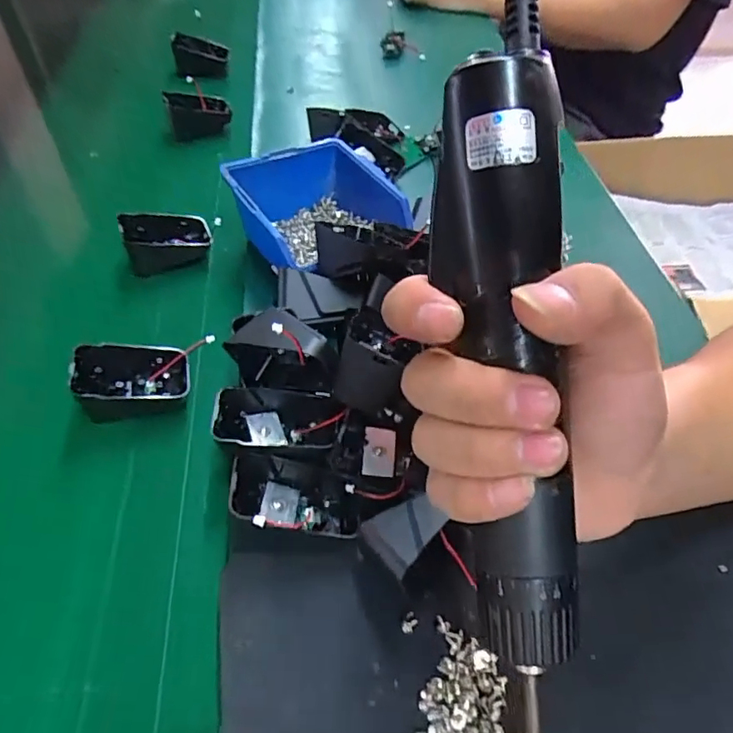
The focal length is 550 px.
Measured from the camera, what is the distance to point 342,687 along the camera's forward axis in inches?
10.09

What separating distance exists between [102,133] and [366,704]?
1539mm

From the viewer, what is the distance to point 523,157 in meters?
0.169

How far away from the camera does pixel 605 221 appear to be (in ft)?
1.589

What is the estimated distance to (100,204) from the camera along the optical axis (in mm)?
1527

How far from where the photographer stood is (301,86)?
0.669 m

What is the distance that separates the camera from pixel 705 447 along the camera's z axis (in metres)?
0.221

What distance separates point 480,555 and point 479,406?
0.059 m

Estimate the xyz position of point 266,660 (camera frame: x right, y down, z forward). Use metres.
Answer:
(-0.047, 0.139, 0.261)

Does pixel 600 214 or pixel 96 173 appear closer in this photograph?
pixel 600 214

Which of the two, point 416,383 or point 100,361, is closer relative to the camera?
point 416,383

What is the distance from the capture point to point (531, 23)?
0.588 ft

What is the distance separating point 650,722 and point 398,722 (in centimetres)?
11.5

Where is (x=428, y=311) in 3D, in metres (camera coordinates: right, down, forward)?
(0.019, -0.017, 0.173)

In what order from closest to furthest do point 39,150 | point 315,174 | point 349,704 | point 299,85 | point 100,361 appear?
1. point 349,704
2. point 100,361
3. point 315,174
4. point 299,85
5. point 39,150

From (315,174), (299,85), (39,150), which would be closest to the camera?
(315,174)

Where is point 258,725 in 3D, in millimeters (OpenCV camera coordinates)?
(-47, 157, 242)

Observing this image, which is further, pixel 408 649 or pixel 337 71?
pixel 337 71

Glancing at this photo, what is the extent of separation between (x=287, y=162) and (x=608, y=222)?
28.2cm

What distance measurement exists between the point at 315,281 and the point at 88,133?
133.8 cm

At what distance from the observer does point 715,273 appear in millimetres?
950

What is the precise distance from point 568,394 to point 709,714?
0.605ft

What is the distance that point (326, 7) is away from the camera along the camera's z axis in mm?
879
